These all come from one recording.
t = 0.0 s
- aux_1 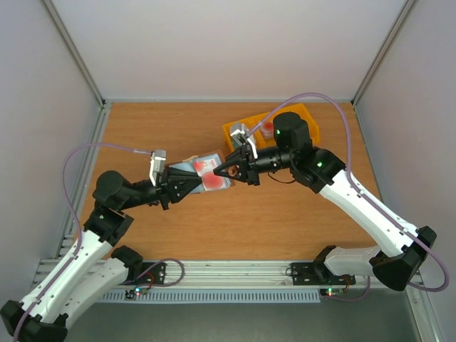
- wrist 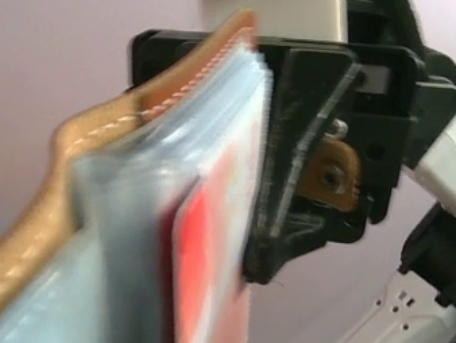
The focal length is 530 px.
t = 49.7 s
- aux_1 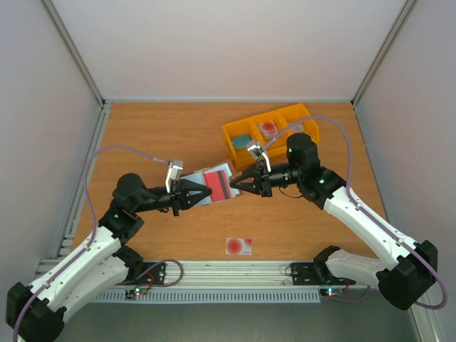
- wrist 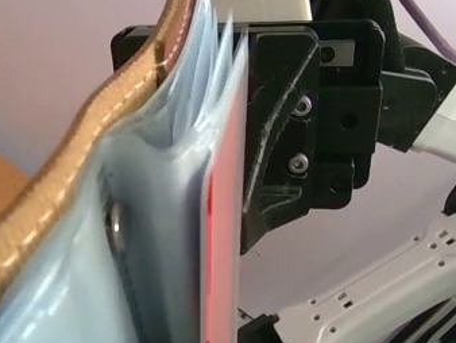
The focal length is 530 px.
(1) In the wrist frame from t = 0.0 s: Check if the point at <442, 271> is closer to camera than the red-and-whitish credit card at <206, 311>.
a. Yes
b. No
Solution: b
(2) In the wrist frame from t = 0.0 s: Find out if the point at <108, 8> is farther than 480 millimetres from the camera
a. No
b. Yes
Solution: b
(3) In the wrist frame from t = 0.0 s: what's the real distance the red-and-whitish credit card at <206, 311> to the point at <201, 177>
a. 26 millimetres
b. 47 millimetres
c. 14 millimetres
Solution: a
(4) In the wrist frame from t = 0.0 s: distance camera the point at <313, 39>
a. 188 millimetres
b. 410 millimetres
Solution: a
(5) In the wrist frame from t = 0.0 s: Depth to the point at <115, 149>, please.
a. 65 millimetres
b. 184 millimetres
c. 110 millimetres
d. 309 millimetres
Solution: a
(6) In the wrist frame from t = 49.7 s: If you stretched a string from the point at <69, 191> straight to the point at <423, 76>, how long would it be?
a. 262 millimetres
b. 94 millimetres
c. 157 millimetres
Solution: a
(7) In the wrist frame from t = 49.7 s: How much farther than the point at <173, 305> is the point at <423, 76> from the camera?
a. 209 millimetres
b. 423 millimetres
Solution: a
